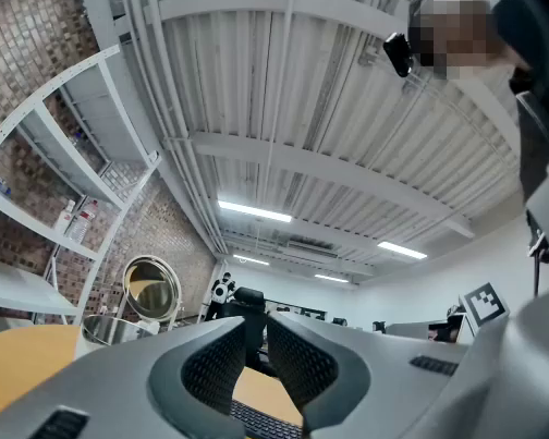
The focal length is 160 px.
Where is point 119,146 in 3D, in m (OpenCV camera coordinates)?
(-1.213, -0.624, 0.941)

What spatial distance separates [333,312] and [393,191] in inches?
155.77

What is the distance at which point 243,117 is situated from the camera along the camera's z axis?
1.761 metres

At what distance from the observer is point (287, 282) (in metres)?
4.770

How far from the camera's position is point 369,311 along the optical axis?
412.7cm

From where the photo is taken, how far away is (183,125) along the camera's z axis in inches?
59.95

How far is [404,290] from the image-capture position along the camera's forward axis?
3.398 meters

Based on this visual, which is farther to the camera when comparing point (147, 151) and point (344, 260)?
point (344, 260)

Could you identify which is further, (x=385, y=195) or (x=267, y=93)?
(x=385, y=195)

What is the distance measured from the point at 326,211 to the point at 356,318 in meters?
3.854

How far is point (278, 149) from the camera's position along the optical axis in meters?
1.981

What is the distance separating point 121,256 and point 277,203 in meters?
2.612

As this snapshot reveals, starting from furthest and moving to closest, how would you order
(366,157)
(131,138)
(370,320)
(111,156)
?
(370,320) → (366,157) → (111,156) → (131,138)

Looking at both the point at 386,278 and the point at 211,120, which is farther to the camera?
the point at 386,278

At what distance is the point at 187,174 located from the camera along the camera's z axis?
2.180 m

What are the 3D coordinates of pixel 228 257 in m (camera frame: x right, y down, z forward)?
(-1.440, 1.188, 4.903)

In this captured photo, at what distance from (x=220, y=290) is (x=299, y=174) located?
262.5 cm

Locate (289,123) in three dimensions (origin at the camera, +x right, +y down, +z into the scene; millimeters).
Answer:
(184, -1104, 1785)

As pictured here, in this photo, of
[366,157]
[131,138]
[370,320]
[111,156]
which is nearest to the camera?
[131,138]

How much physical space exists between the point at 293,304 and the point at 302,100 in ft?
15.602

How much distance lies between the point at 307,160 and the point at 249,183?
115.6cm

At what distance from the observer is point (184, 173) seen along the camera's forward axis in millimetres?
2209

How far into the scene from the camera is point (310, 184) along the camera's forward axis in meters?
2.553
